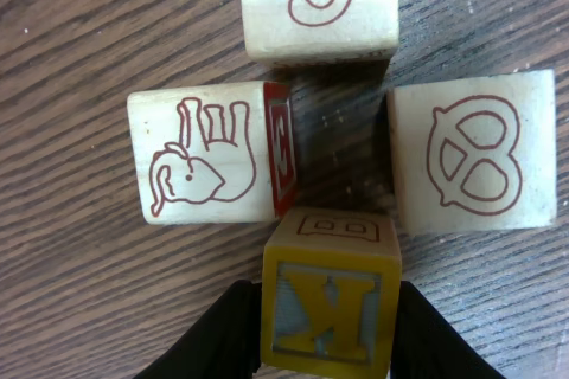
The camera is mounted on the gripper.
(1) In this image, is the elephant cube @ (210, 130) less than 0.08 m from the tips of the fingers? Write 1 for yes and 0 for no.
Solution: 1
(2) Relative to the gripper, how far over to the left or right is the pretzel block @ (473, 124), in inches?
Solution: 1.2 in right.
